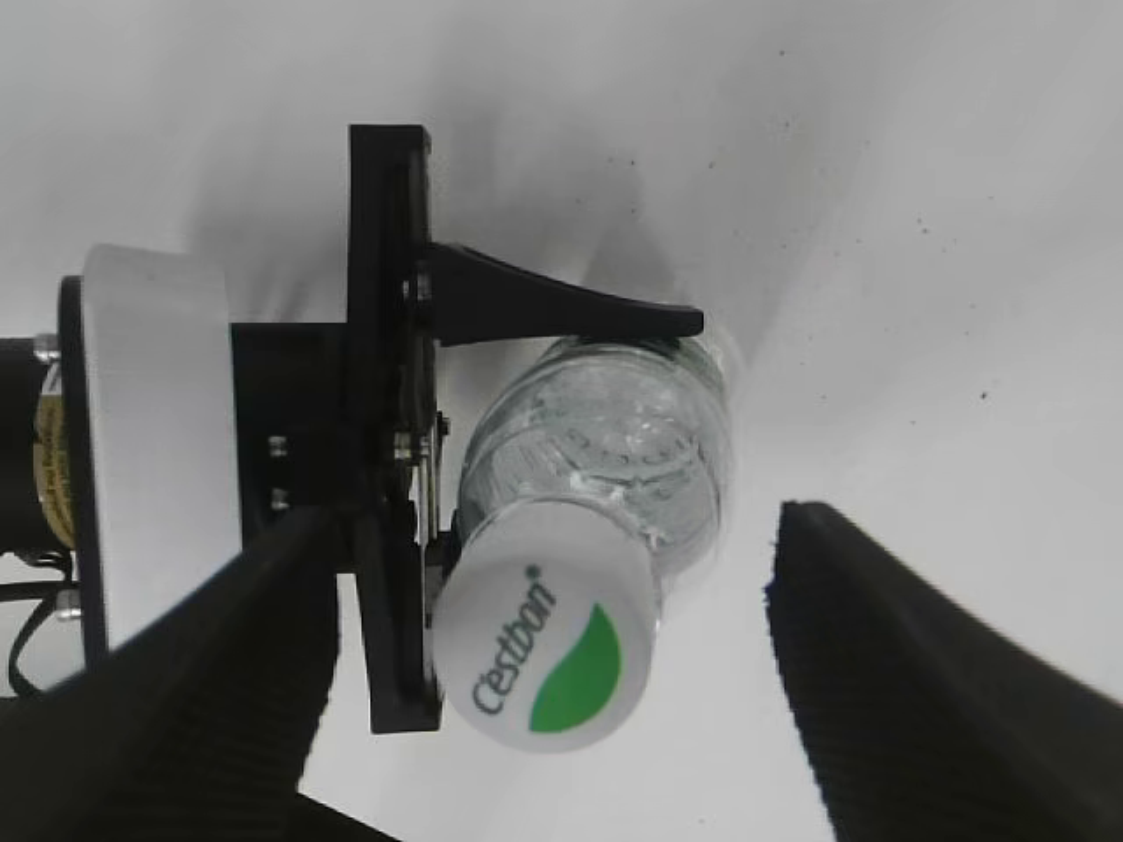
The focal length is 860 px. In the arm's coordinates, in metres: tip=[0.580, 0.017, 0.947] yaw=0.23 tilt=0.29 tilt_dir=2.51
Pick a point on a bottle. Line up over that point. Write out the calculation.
Bottle: pixel (606, 437)
Going straight down, the gripper lands at: (557, 569)
Offset right in the picture ~ 0.000 m
Offset up in the picture ~ 0.005 m
Picture right, in the arm's axes = (cos(yaw), sin(yaw)) = (cos(0.23), sin(0.23)) = (0.974, 0.228)
Picture up, in the arm's axes = (-sin(yaw), cos(yaw)) = (-0.228, 0.974)
Move = offset right * picture right + offset up * picture up = 0.000 * (0.974, 0.228) + 0.005 * (-0.228, 0.974) = (-0.001, 0.005) m
Goal = tip + move = (0.580, 0.017) + (-0.001, 0.005) = (0.579, 0.022) m
Length of the move = sqrt((-0.001)**2 + 0.005**2) = 0.005 m
Already lined up (within 0.02 m)? 0.005 < 0.02, so yes
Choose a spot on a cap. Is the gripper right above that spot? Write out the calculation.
Cap: pixel (548, 651)
Going straight down, the gripper lands at: (557, 569)
Offset right in the picture ~ 0.000 m
Offset up in the picture ~ -0.009 m
Picture right, in the arm's axes = (cos(yaw), sin(yaw)) = (cos(0.23), sin(0.23)) = (0.974, 0.228)
Picture up, in the arm's axes = (-sin(yaw), cos(yaw)) = (-0.228, 0.974)
Move = offset right * picture right + offset up * picture up = 0.000 * (0.974, 0.228) + (-0.009) * (-0.228, 0.974) = (0.002, -0.009) m
Goal = tip + move = (0.580, 0.017) + (0.002, -0.009) = (0.582, 0.008) m
Length of the move = sqrt(0.002**2 + (-0.009)**2) = 0.009 m
Lined up (within 0.02 m)? 0.009 < 0.02, so yes
